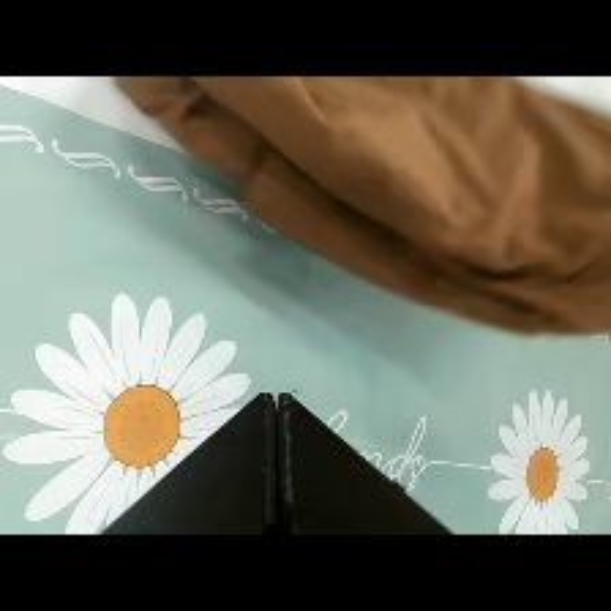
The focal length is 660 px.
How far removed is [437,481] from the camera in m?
0.413

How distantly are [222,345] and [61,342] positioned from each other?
0.079 meters

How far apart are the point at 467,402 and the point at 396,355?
0.072 metres

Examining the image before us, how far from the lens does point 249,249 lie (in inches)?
13.33

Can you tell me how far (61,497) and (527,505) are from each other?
0.332 m

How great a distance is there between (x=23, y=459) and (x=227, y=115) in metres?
0.188

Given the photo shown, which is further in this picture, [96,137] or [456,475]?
[456,475]

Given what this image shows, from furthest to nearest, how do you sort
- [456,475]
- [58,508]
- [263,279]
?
[456,475]
[263,279]
[58,508]

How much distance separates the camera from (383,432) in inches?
15.25

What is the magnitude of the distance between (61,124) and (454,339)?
0.270m

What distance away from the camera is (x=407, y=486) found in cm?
39.8

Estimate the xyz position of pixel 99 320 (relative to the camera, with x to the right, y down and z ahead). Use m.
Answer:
(-0.082, 0.002, 0.291)

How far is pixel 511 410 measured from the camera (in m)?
0.459

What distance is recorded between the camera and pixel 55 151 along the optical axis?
0.284 metres

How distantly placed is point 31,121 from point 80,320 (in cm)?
8.7

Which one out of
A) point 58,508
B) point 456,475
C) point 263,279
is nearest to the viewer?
point 58,508

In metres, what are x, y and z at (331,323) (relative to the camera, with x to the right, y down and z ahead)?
(0.026, 0.004, 0.368)

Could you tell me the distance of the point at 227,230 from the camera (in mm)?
331

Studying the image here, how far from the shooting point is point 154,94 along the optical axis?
1.019 feet

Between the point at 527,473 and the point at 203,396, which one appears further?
the point at 527,473

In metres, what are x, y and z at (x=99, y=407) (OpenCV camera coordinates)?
(-0.082, 0.041, 0.290)

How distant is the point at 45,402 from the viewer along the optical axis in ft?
0.907

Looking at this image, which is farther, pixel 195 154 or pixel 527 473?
pixel 527 473
